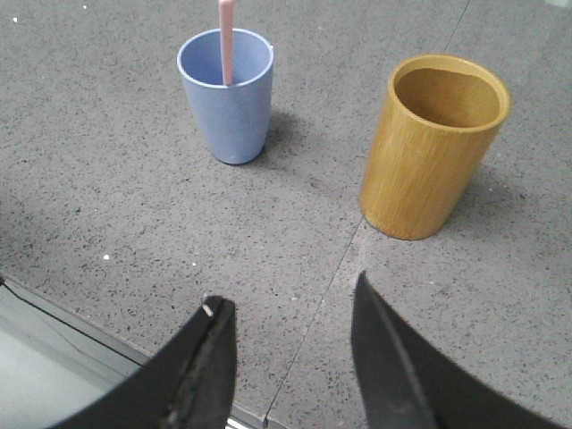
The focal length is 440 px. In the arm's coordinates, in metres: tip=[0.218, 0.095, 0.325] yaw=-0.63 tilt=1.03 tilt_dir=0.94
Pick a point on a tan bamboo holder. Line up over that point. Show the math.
Tan bamboo holder: pixel (445, 109)
Going straight down, the gripper lands: below the picture
Offset right in the picture ≈ 0.125 m
Offset up in the picture ≈ 0.227 m
Picture right, in the arm's axes = (cos(yaw), sin(yaw)) = (cos(-0.63), sin(-0.63)) = (0.808, -0.589)
Picture up, in the arm's axes = (-sin(yaw), cos(yaw)) = (0.589, 0.808)
Move = offset right × picture right + offset up × picture up = 0.125 × (0.808, -0.589) + 0.227 × (0.589, 0.808) = (0.235, 0.110) m
New position = tip + move = (0.218, 0.095) + (0.235, 0.110) = (0.453, 0.205) m
Length of the move = √(0.235² + 0.110²) = 0.259 m
Lined up before moving (within 0.02 m)? 0.259 ≥ 0.02, so no
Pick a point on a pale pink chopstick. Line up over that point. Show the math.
Pale pink chopstick: pixel (225, 35)
Going straight down, the gripper lands: below the picture
Offset right in the picture ≈ -0.039 m
Offset up in the picture ≈ 0.214 m
Picture right, in the arm's axes = (cos(yaw), sin(yaw)) = (cos(-0.63), sin(-0.63)) = (0.808, -0.589)
Picture up, in the arm's axes = (-sin(yaw), cos(yaw)) = (0.589, 0.808)
Move = offset right × picture right + offset up × picture up = -0.039 × (0.808, -0.589) + 0.214 × (0.589, 0.808) = (0.095, 0.196) m
New position = tip + move = (0.218, 0.095) + (0.095, 0.196) = (0.313, 0.291) m
Length of the move = √(0.095² + 0.196²) = 0.218 m
Lined up before moving (within 0.02 m)? 0.218 ≥ 0.02, so no
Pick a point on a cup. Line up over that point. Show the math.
Cup: pixel (231, 113)
Going straight down, the gripper lands: below the picture
Offset right in the picture ≈ -0.046 m
Offset up in the picture ≈ 0.235 m
Picture right, in the arm's axes = (cos(yaw), sin(yaw)) = (cos(-0.63), sin(-0.63)) = (0.808, -0.589)
Picture up, in the arm's axes = (-sin(yaw), cos(yaw)) = (0.589, 0.808)
Move = offset right × picture right + offset up × picture up = -0.046 × (0.808, -0.589) + 0.235 × (0.589, 0.808) = (0.101, 0.217) m
New position = tip + move = (0.218, 0.095) + (0.101, 0.217) = (0.319, 0.312) m
Length of the move = √(0.101² + 0.217²) = 0.239 m
Lined up before moving (within 0.02 m)? 0.239 ≥ 0.02, so no
